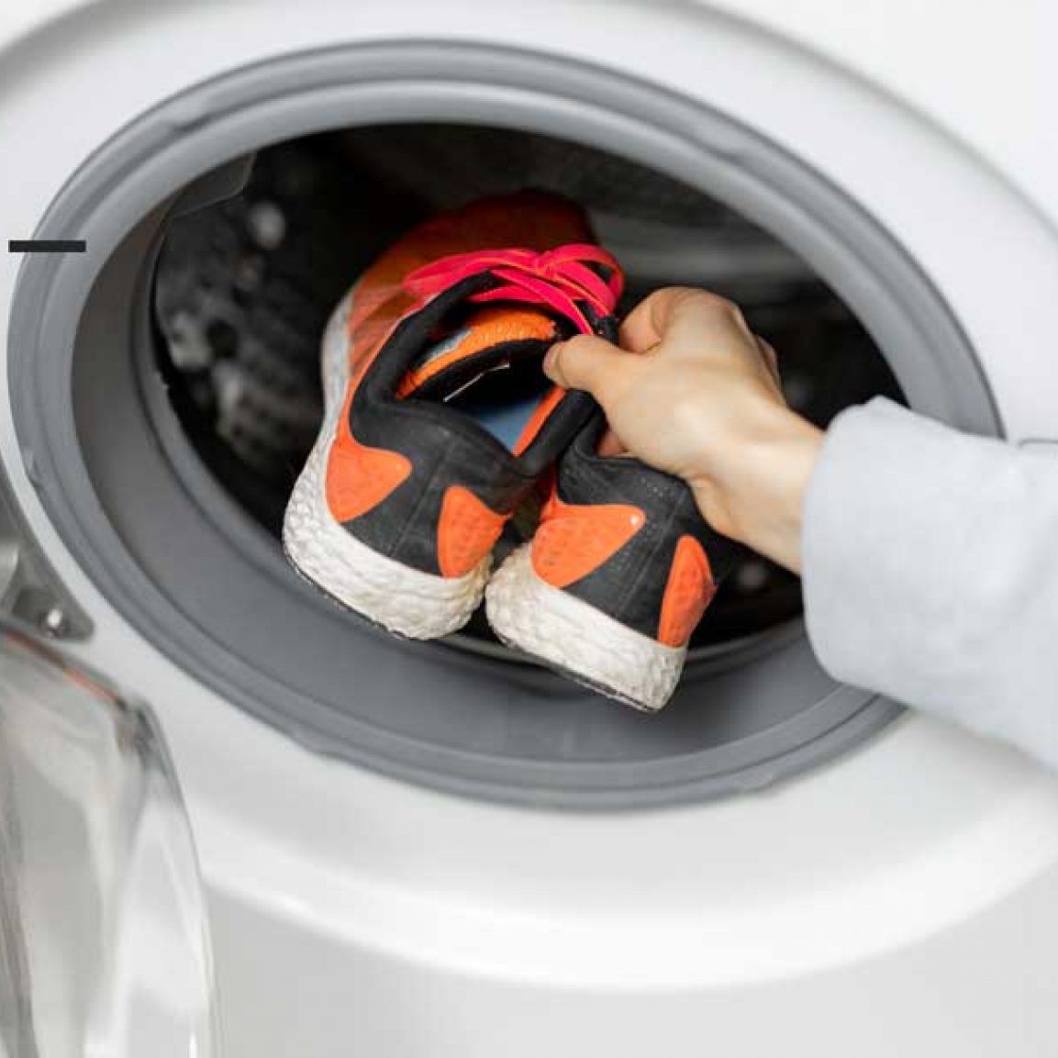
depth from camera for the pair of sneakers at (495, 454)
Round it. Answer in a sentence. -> The pair of sneakers at (495, 454) is at a depth of 37 in.
